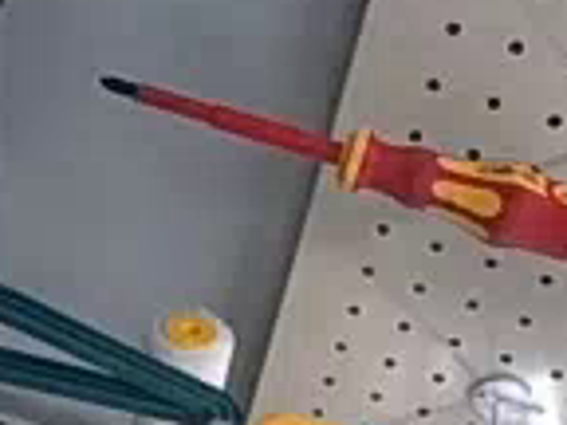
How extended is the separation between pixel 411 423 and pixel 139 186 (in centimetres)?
21.4

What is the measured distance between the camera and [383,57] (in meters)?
0.394

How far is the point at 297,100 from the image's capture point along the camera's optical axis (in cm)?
44.7

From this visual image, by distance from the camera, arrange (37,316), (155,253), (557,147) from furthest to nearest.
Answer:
(155,253) → (557,147) → (37,316)

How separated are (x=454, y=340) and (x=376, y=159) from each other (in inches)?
7.21

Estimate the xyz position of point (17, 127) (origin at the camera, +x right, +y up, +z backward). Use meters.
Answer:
(-0.157, 0.051, -0.502)

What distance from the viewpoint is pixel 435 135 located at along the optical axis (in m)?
0.410

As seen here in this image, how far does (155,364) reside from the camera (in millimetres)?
329

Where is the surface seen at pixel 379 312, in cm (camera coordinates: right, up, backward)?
(5.3, -5.4, -47.8)

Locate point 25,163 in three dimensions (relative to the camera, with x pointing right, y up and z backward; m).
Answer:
(-0.156, 0.031, -0.516)

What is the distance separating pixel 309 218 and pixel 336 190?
0.081 feet

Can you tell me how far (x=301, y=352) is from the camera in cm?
50.8

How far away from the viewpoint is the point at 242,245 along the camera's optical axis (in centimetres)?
51.1

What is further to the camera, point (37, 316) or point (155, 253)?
point (155, 253)

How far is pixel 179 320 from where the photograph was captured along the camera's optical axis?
0.473m

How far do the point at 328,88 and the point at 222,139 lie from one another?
0.232 feet

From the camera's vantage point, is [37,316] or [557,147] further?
[557,147]

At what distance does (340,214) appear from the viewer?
0.447m

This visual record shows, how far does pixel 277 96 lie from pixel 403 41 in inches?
3.41

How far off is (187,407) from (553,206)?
0.156 meters

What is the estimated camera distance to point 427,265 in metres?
0.453

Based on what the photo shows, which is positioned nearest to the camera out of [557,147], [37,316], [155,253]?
[37,316]
